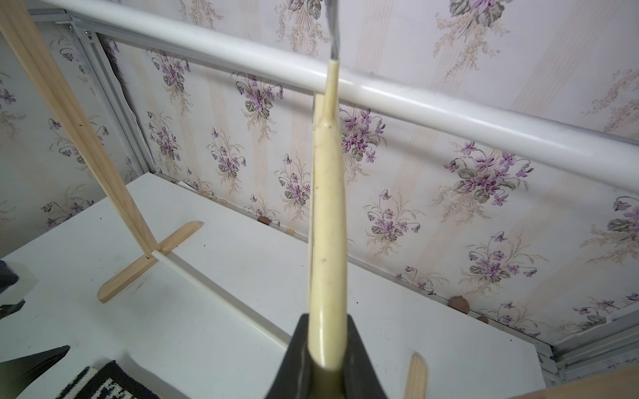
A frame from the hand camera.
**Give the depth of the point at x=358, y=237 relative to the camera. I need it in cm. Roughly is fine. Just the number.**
56

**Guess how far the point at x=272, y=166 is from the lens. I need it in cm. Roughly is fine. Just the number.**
55

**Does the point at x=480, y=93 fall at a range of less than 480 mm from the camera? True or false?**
true

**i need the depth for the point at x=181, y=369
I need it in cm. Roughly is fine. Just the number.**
38

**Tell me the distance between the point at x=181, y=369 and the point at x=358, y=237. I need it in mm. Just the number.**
418

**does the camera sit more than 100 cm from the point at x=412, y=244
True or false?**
false

